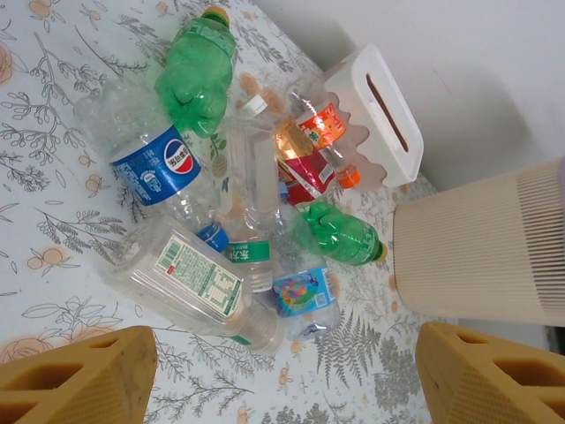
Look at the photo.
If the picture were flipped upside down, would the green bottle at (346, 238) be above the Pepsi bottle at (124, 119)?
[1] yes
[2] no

[1] yes

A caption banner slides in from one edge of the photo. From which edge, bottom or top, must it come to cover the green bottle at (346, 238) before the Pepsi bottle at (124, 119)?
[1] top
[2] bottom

[2] bottom

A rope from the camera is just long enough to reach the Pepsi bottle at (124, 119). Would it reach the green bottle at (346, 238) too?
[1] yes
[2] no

[2] no

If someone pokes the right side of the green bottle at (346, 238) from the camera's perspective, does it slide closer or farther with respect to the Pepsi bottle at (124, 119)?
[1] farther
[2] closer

[2] closer

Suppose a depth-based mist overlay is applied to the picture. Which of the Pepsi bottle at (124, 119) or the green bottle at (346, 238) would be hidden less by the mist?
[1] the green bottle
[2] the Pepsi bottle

[2] the Pepsi bottle

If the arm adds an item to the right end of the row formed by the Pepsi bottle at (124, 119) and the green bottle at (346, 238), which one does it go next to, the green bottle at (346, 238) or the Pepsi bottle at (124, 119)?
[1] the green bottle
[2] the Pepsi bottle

[1] the green bottle

